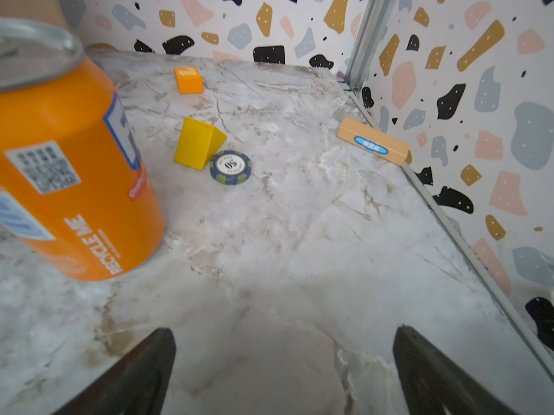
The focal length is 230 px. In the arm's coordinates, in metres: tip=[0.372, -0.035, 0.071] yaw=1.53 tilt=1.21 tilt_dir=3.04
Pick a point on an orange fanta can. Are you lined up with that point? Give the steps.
Orange fanta can: at (51, 167)
Where the gripper would land if lowered straight down: (272, 368)
Offset right in the picture ≈ -0.094 m
Offset up in the picture ≈ 0.039 m
Picture right, in the arm's axes = (cos(yaw), sin(yaw)) = (cos(1.53), sin(1.53)) = (0.041, 0.999)
Picture up, in the arm's axes = (-sin(yaw), cos(yaw)) = (-0.999, 0.041)
Move = offset right × picture right + offset up × picture up = -0.094 × (0.041, 0.999) + 0.039 × (-0.999, 0.041) = (-0.043, -0.092) m
Target = tip + move = (0.372, -0.035) + (-0.043, -0.092) = (0.329, -0.127) m
Length of the move = √((-0.043)² + (-0.092)²) = 0.102 m
Lined up (within 0.02 m)? 0.102 ≥ 0.02, so no
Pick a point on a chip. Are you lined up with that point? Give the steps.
Chip: at (229, 163)
Where the gripper would land if lowered straight down: (272, 368)
Offset right in the picture ≈ -0.051 m
Offset up in the picture ≈ 0.156 m
Picture right, in the arm's axes = (cos(yaw), sin(yaw)) = (cos(1.53), sin(1.53)) = (0.041, 0.999)
Picture up, in the arm's axes = (-sin(yaw), cos(yaw)) = (-0.999, 0.041)
Move = offset right × picture right + offset up × picture up = -0.051 × (0.041, 0.999) + 0.156 × (-0.999, 0.041) = (-0.158, -0.045) m
Target = tip + move = (0.372, -0.035) + (-0.158, -0.045) = (0.214, -0.080) m
Length of the move = √((-0.158)² + (-0.045)²) = 0.164 m
Lined up (within 0.02 m)? 0.164 ≥ 0.02, so no
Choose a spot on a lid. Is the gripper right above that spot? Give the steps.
Lid: at (14, 54)
Where the gripper would land if lowered straight down: (272, 368)
Offset right in the picture ≈ -0.107 m
Offset up in the picture ≈ 0.064 m
Picture right, in the arm's axes = (cos(yaw), sin(yaw)) = (cos(1.53), sin(1.53)) = (0.041, 0.999)
Picture up, in the arm's axes = (-sin(yaw), cos(yaw)) = (-0.999, 0.041)
Move = offset right × picture right + offset up × picture up = -0.107 × (0.041, 0.999) + 0.064 × (-0.999, 0.041) = (-0.068, -0.104) m
Target = tip + move = (0.372, -0.035) + (-0.068, -0.104) = (0.304, -0.139) m
Length of the move = √((-0.068)² + (-0.104)²) = 0.124 m
Lined up (within 0.02 m)? 0.124 ≥ 0.02, so no
